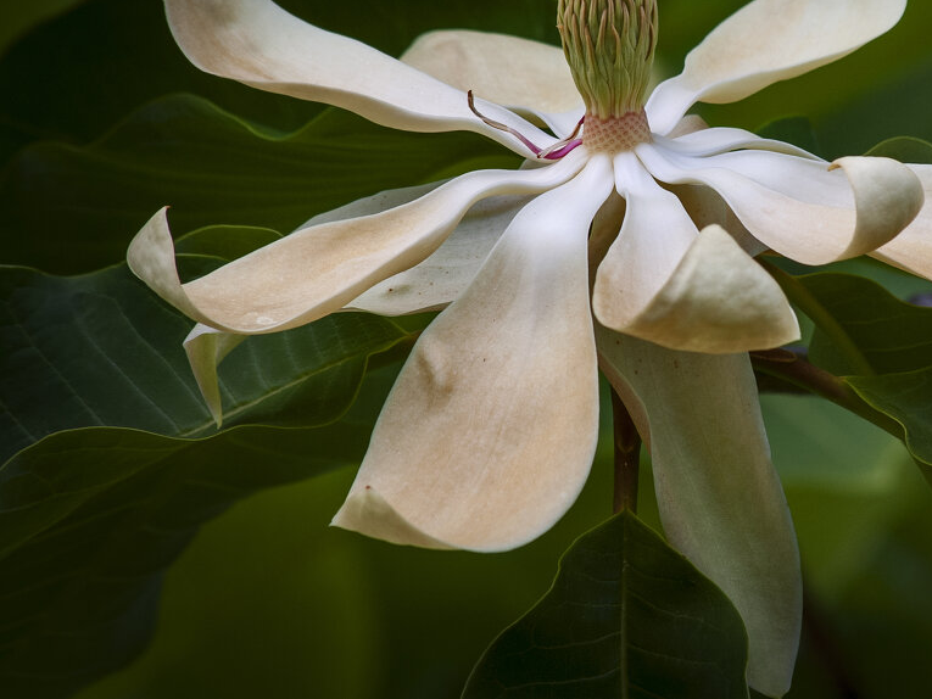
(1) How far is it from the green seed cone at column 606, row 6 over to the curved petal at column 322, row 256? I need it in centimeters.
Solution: 8.4
